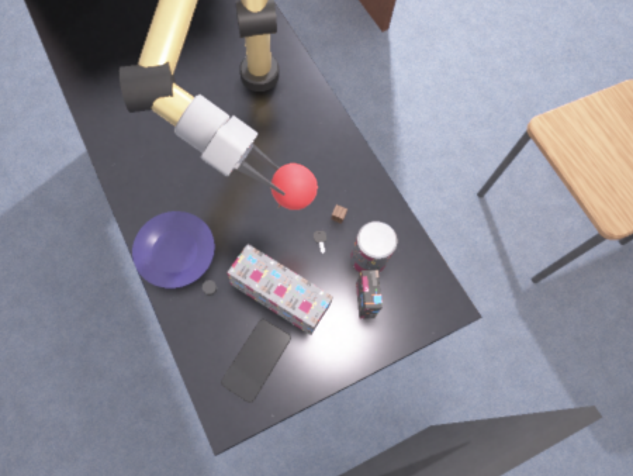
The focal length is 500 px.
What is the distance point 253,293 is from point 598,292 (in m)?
1.491

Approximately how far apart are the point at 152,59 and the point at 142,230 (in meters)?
0.385

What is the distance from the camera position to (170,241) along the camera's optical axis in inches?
40.85

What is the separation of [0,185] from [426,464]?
187.7cm

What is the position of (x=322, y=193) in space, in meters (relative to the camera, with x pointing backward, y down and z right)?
(-1.108, -0.095, 0.010)

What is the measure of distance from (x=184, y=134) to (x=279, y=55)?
55.0 cm

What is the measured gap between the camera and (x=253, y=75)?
1.175 m

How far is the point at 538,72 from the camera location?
229.8 cm

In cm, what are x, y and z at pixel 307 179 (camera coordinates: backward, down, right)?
(-81.8, -9.3, -1.8)

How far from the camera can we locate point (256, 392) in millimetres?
929

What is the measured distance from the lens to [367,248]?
3.102ft

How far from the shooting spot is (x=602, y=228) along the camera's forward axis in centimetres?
150.9

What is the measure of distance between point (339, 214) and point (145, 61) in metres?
0.485

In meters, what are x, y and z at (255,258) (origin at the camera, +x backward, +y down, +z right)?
(-0.961, 0.040, -0.120)

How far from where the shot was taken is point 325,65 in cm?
225.3

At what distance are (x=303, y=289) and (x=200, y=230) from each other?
26.5 centimetres

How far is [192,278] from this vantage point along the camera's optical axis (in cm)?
99.8

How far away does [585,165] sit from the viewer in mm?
1582
